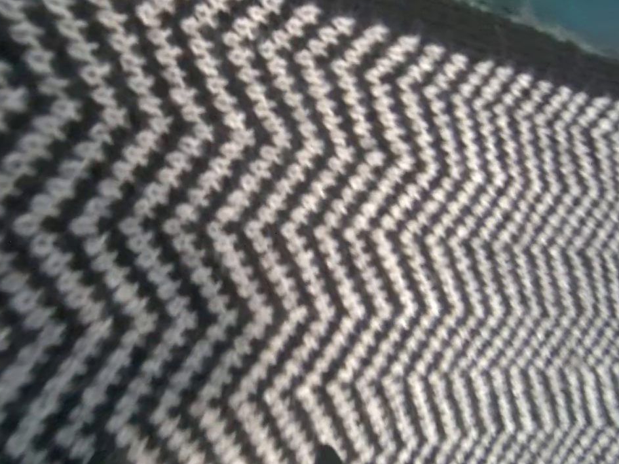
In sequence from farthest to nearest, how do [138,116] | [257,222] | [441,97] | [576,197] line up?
[576,197] → [441,97] → [257,222] → [138,116]

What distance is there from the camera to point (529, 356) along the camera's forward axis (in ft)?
0.619

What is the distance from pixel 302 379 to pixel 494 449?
89mm

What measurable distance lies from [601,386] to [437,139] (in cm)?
12.7

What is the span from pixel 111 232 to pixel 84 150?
0.020m

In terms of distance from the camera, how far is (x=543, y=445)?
0.655ft

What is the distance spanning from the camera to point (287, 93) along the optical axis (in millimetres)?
123

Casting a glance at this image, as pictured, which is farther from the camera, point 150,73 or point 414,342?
point 414,342

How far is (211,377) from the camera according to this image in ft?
0.400

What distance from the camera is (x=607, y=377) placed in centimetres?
21.4

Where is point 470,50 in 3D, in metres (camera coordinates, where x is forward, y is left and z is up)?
(0.156, -0.051, 0.057)

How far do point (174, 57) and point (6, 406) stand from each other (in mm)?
88

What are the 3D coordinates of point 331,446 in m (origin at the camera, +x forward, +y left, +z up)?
(0.085, -0.003, -0.036)

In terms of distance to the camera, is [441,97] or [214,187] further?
[441,97]

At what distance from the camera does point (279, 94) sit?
12.1cm

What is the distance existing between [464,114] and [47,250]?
136 millimetres

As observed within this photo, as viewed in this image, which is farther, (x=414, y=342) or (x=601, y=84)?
(x=601, y=84)

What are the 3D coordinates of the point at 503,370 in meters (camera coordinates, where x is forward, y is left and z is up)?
(0.183, -0.067, -0.046)

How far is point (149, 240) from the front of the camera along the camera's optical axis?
0.348 feet

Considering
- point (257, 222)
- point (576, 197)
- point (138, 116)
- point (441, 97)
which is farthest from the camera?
point (576, 197)

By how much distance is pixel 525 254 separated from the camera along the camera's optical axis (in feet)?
0.598

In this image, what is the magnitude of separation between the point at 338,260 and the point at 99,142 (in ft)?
0.252

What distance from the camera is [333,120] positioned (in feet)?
0.433
